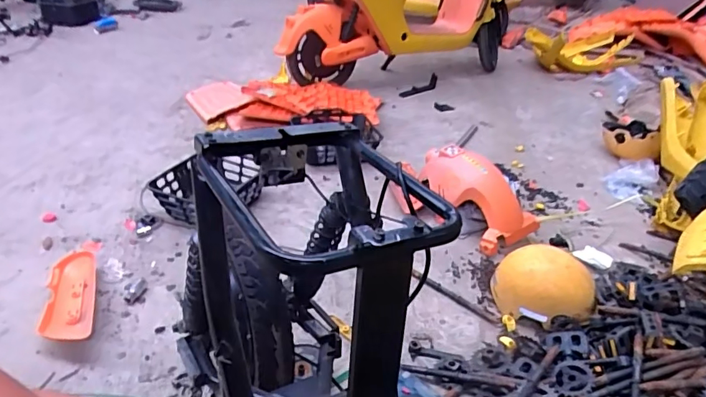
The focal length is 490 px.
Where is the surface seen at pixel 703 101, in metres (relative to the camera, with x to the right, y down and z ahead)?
(1.230, -0.339, 1.720)

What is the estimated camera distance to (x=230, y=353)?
0.56 m

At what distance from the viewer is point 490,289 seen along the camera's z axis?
1.23 metres

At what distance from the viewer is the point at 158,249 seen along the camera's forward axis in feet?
4.32

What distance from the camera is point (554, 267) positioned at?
1.16 meters

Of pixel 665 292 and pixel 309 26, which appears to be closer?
pixel 665 292

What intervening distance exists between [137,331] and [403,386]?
59.3 centimetres

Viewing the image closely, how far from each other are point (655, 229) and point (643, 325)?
705mm

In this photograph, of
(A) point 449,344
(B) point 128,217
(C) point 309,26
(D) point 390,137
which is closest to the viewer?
(A) point 449,344

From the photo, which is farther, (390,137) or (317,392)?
(390,137)

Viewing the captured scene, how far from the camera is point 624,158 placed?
1.95 metres

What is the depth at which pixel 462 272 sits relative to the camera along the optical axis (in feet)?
4.38

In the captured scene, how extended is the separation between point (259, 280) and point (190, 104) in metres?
1.64

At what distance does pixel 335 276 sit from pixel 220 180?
762 millimetres

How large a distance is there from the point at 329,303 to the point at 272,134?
67.5 centimetres

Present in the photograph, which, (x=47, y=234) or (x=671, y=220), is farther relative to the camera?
(x=671, y=220)

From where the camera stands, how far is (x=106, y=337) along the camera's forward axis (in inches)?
41.79

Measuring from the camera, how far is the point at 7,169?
157.9cm

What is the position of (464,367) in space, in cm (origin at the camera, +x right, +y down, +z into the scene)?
(23.6, 35.7, 103.6)

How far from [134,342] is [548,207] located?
1335 mm

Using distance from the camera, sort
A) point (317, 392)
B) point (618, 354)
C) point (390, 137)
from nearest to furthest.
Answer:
point (317, 392), point (618, 354), point (390, 137)

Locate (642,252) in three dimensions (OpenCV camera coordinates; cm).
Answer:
(84.8, 15.8, 143.7)

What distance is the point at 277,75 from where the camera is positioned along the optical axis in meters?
2.65
